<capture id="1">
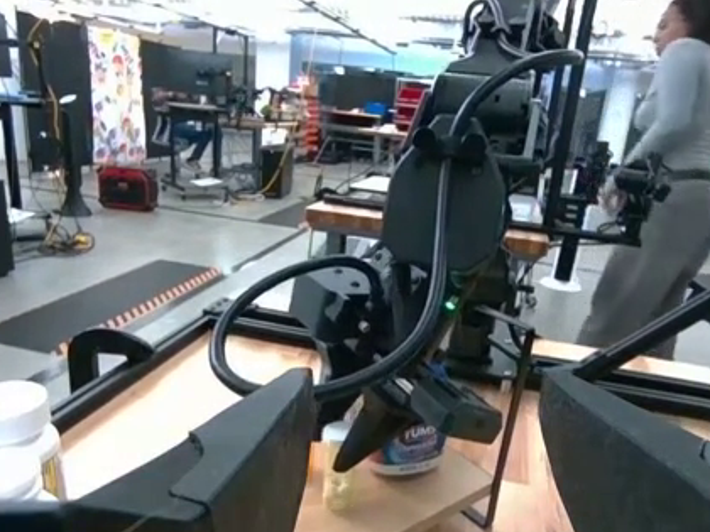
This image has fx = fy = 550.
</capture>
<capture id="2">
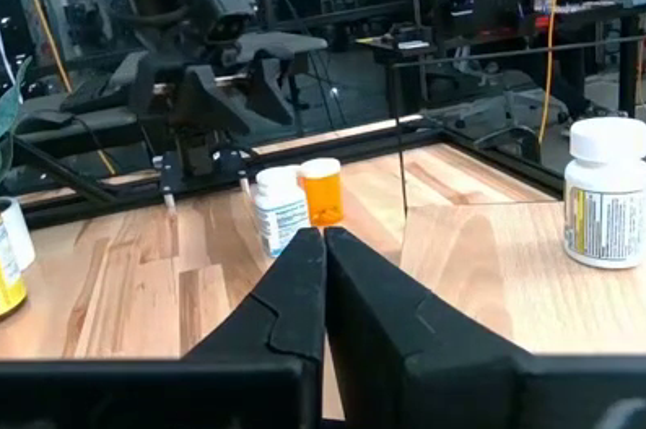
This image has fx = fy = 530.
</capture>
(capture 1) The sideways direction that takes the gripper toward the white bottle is left.
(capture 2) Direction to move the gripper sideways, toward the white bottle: right.
